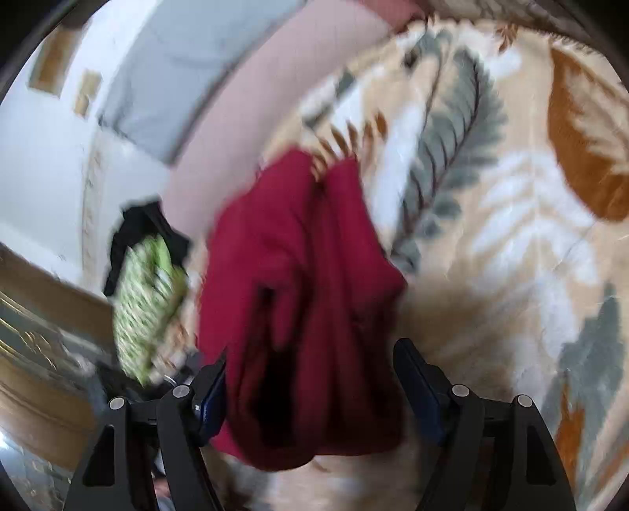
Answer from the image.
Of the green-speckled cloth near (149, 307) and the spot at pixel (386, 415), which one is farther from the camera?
The green-speckled cloth near (149, 307)
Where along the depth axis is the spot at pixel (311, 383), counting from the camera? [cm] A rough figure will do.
10 cm
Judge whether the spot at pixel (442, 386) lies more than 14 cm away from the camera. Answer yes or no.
No
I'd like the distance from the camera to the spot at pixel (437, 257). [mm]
123 mm
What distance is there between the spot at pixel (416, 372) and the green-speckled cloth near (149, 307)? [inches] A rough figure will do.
23 in
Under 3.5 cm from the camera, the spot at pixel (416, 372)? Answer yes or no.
No
